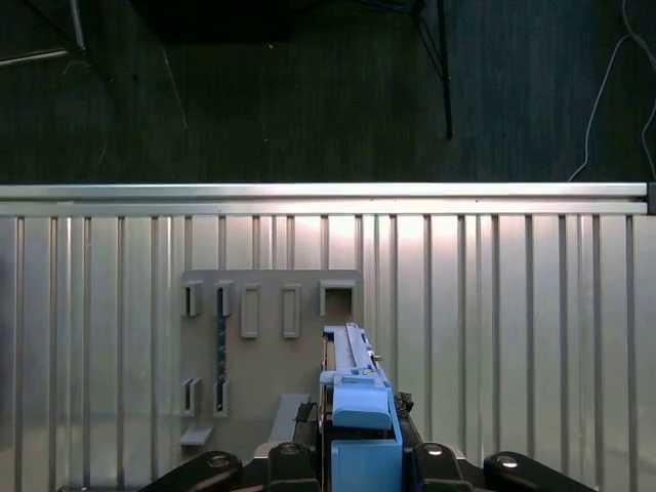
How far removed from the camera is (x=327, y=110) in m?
1.29

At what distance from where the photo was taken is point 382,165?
1284 mm

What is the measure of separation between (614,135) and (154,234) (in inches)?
56.92

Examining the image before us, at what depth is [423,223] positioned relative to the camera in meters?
0.47

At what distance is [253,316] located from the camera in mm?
453

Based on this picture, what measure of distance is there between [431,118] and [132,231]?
42.04 inches

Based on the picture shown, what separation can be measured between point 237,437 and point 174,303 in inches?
6.59

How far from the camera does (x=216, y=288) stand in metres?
0.44

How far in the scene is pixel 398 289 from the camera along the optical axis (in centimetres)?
47.0

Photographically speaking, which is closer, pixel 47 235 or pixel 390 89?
pixel 47 235

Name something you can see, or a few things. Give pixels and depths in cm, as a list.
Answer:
- grey holder fixture (269,338): 45.7 cm

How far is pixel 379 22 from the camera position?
4.244 feet

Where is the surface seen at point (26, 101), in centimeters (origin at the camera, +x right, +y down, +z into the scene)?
(-97.6, -48.1, 129.5)

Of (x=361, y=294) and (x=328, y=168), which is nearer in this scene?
(x=361, y=294)

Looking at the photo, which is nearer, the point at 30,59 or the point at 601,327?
the point at 601,327

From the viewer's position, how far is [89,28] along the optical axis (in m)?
1.30

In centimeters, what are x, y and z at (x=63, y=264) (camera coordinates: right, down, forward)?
(-30.9, 1.7, 46.8)

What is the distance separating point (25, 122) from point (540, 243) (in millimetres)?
1532
